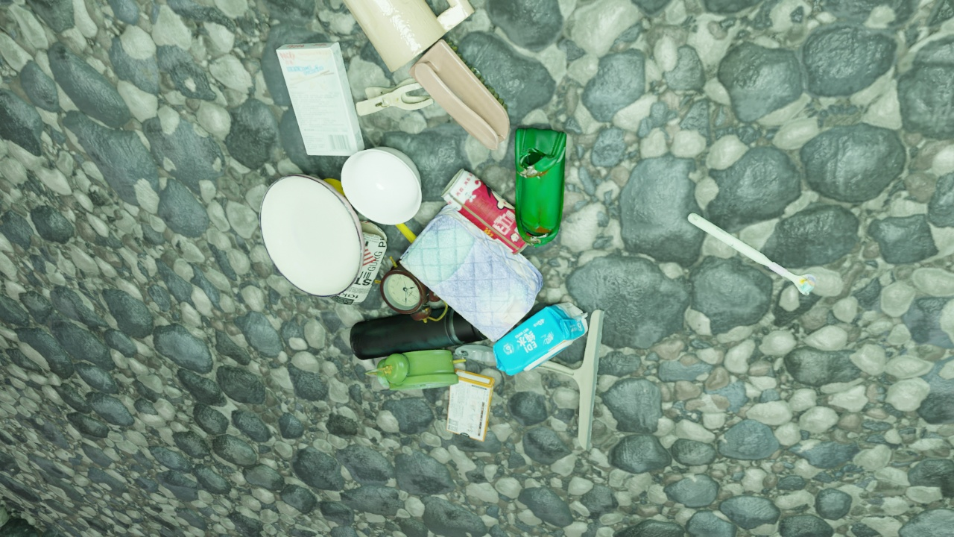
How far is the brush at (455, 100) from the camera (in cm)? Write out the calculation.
Edge pixels: (423, 54), (504, 139)
Actual span across the line of sight ≈ 14.7 cm
Apparent span = sqrt((504 - 423)^2 + (139 - 54)^2) = 117 px
Focal length ≈ 680 px
Depth = focal length * actual span / apparent span = 680 * 14.7 / 117 = 85.4 cm
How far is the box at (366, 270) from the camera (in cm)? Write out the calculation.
Edge pixels: (377, 225), (346, 304)
Actual span across the line of sight ≈ 13.6 cm
Apparent span = sqrt((377 - 346)^2 + (304 - 225)^2) = 85 px
Depth = focal length * actual span / apparent span = 680 * 13.6 / 85 = 108.8 cm
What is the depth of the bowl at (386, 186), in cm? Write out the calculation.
Edge pixels: (341, 184), (421, 184)
Actual span across the line of sight ≈ 11.3 cm
Apparent span = 421 - 341 = 80 px
Depth = focal length * actual span / apparent span = 680 * 11.3 / 80 = 96.1 cm
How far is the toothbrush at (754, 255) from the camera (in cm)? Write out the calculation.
Edge pixels: (688, 221), (814, 288)
Actual span across the line of sight ≈ 18.7 cm
Apparent span = sqrt((814 - 688)^2 + (288 - 221)^2) = 143 px
Depth = focal length * actual span / apparent span = 680 * 18.7 / 143 = 88.9 cm
